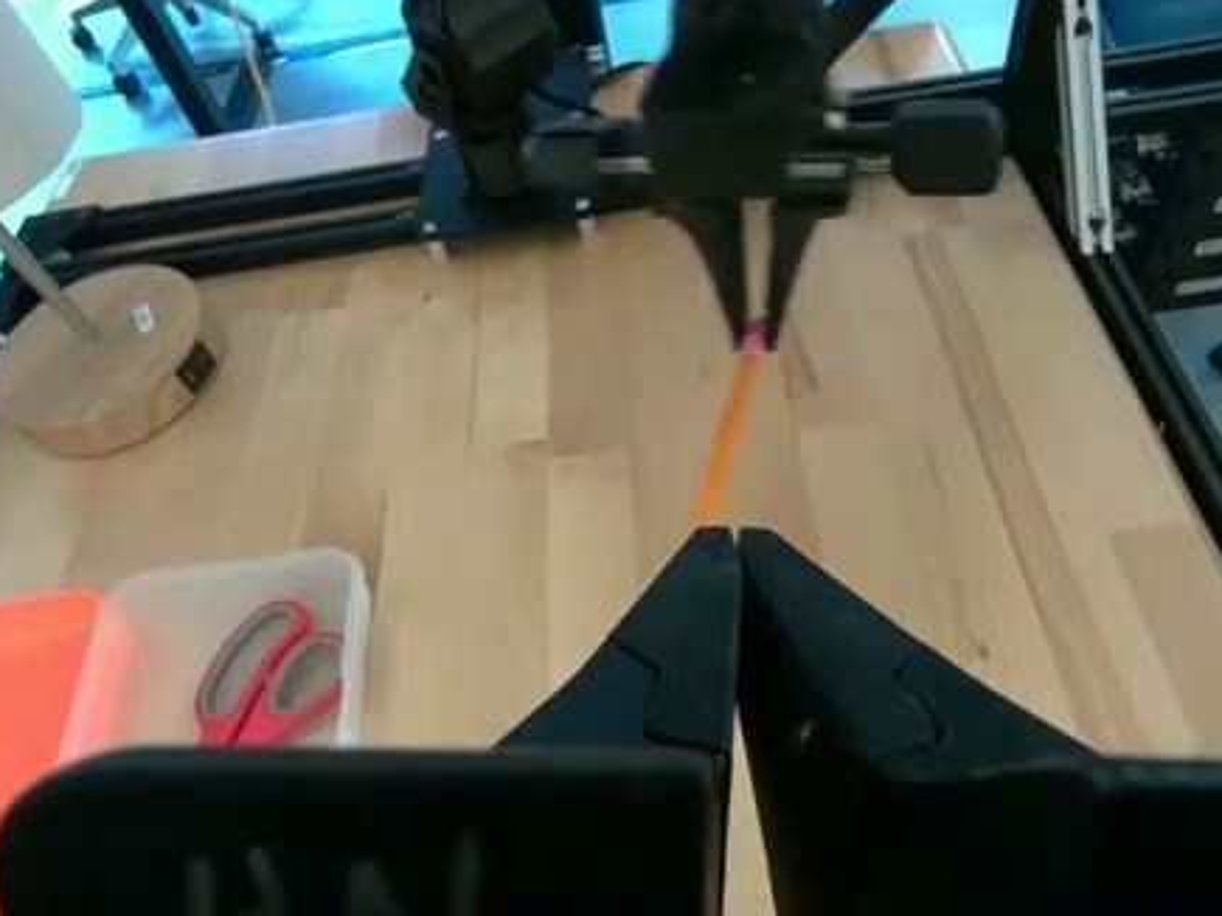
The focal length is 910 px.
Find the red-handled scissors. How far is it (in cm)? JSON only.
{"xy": [254, 703], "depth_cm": 44.1}
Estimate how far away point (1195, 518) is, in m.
0.454
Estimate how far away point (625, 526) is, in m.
0.490
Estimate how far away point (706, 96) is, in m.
0.293
